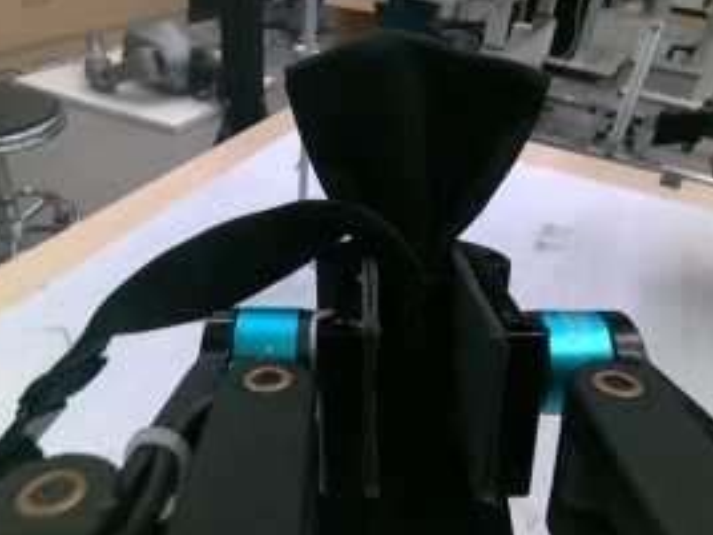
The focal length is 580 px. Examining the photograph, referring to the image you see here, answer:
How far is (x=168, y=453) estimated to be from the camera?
0.06 m

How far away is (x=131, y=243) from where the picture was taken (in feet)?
1.42

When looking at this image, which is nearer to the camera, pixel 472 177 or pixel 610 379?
pixel 610 379

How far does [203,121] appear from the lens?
2219mm

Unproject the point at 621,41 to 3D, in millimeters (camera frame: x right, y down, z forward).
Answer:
(1563, -1335, 3394)

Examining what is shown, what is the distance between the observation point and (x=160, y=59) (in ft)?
7.43

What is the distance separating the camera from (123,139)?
6.840 feet

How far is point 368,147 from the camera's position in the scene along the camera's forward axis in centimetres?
9.1

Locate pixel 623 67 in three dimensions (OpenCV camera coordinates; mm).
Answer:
(1524, -1137, 3279)

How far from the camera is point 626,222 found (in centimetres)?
52.1

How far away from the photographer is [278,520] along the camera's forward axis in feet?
0.16

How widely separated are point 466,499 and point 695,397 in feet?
1.06

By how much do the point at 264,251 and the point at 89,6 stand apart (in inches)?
124.53

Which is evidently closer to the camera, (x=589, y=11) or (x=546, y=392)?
(x=546, y=392)

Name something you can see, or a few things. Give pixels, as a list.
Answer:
- strap (187, 286)

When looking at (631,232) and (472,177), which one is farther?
(631,232)

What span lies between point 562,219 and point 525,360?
1.565 ft

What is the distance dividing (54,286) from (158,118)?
1.94 meters
